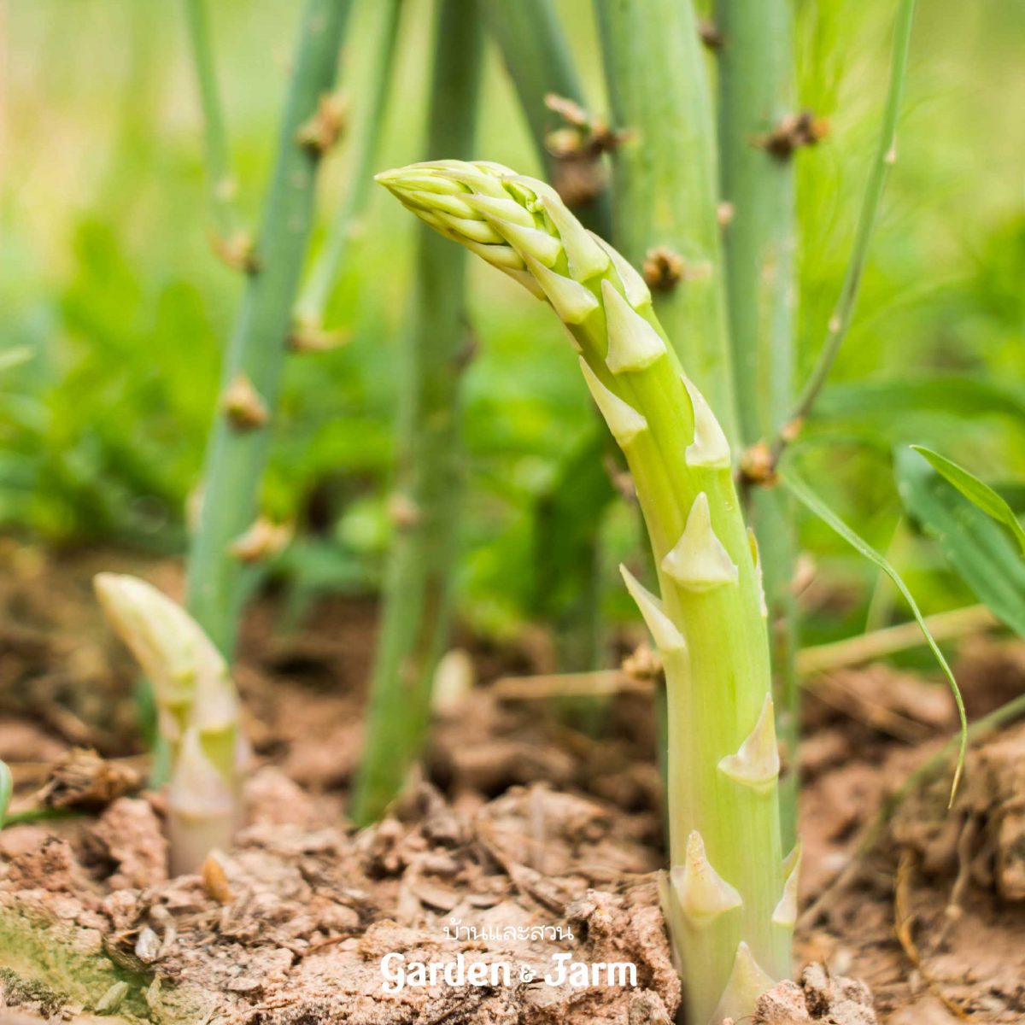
Query: Is the asparagus spear located at (184, 714) out past 40cm from the camera?
A) No
B) Yes
Result: A
Query: From the camera's point of view, is pixel (330, 782) or the narrow grass blade located at (901, 588) farther away?
A) pixel (330, 782)
B) the narrow grass blade located at (901, 588)
Result: A
Query: From the camera's point of view, which is nearer: pixel (628, 93) or pixel (816, 877)?
A) pixel (628, 93)
B) pixel (816, 877)
Result: A
Query: For the log: distance between the narrow grass blade located at (901, 588) and the asparagus spear located at (184, 714)?
A) 20.9cm
B) 11.0cm
Result: B
Query: What distance is pixel (524, 44) from the camera at?
A) 14.1cm
B) 22.8cm
C) 59.6cm
D) 36.8cm
Result: B
Query: Pixel (816, 877) to pixel (524, 44), how far?
A) 29.9cm
B) 13.7cm
Result: B
Query: I'd like to know the distance between pixel (628, 93) and pixel (330, 782).
A) 72.2cm
B) 15.0cm
C) 32.9cm
Result: B
